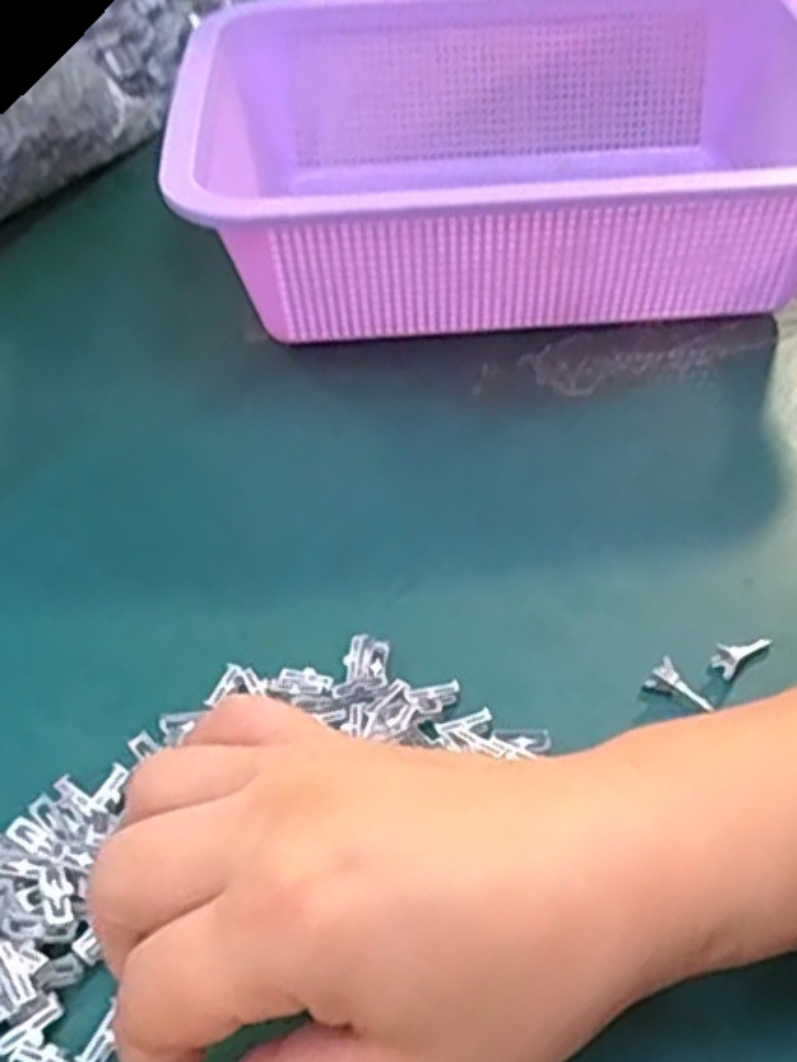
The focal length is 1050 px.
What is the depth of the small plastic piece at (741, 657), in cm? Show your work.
Edges: (721, 679), (769, 638)
Physical size ≈ 1.9 cm
Apparent size = √((769 − 721)² + (679 − 638)²) = 63 px
Distance from the camera = focal length × physical size ÷ apparent size = 1050 × 1.9 ÷ 63 = 31.7 cm
